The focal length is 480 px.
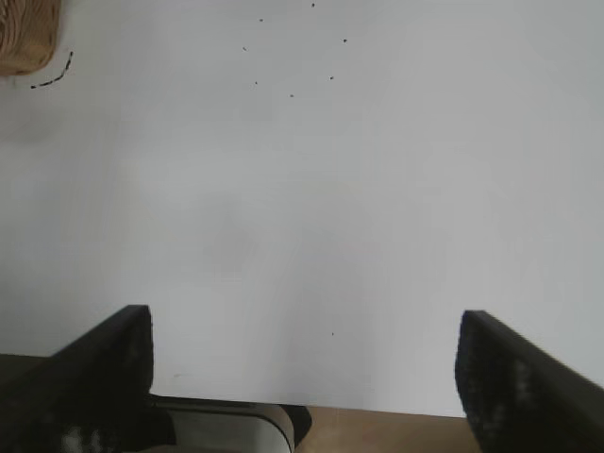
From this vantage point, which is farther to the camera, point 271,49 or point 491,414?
point 271,49

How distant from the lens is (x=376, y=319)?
382mm

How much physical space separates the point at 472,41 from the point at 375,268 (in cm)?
21.2

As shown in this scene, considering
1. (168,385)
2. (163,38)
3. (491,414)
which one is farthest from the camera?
(163,38)

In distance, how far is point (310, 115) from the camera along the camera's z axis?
412 mm

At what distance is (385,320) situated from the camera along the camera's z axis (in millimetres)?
382

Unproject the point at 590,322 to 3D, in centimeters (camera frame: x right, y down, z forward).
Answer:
(22.0, 8.2, 37.8)

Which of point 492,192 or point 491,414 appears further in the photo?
point 492,192

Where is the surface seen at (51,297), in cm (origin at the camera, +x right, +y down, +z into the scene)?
(-20.3, 6.5, 39.0)

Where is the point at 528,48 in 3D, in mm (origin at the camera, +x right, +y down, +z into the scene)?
(191, -143, 416)

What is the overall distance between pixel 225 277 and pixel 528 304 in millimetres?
240

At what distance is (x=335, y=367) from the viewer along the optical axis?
0.376 metres

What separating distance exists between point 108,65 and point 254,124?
0.454ft

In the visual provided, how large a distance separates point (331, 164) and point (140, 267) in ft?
0.583

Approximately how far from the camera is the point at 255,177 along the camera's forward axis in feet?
1.327

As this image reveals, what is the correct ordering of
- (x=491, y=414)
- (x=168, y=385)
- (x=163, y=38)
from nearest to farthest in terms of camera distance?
(x=491, y=414)
(x=168, y=385)
(x=163, y=38)

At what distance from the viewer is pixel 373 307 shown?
0.384 m

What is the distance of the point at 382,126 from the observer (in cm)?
40.9

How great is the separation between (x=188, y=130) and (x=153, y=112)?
1.35 inches

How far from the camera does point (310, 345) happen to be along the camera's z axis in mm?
380

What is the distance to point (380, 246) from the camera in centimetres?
39.2

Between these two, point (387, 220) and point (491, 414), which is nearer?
point (491, 414)

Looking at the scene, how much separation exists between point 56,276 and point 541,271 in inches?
15.23
